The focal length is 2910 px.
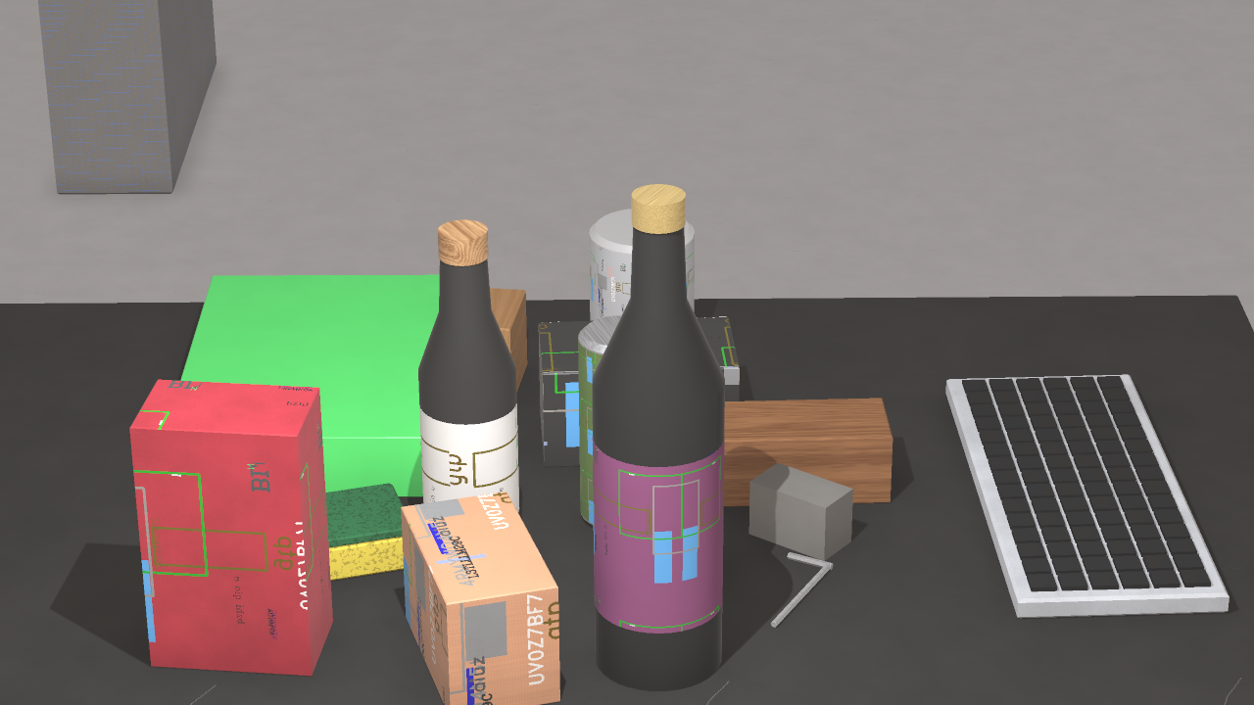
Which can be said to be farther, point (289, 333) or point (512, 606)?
point (289, 333)

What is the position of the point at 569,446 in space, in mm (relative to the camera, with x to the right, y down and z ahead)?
(-38, 63, 1952)

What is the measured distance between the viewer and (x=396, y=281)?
211.9 centimetres

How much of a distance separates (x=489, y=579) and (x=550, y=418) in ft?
0.927

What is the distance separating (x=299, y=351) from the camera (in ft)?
6.617

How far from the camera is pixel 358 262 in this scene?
4.374m

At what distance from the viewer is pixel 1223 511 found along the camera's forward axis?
190.0cm

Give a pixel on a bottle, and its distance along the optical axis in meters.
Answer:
(467, 380), 1.756 meters

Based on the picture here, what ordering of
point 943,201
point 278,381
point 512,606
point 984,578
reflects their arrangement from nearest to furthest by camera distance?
point 512,606 → point 984,578 → point 278,381 → point 943,201

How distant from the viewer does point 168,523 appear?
1.691 m

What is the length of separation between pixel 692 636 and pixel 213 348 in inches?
19.19

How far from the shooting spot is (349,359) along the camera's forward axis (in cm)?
200.4

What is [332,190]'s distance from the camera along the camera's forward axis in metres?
4.623

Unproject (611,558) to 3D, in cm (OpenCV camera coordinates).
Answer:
(-0.9, 11.9, 168.4)

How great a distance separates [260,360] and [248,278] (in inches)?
5.39

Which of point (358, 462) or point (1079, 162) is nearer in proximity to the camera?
point (358, 462)

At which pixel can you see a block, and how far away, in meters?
(809,445), 1.890 meters

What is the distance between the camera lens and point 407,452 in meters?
1.907

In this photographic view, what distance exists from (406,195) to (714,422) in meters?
2.993
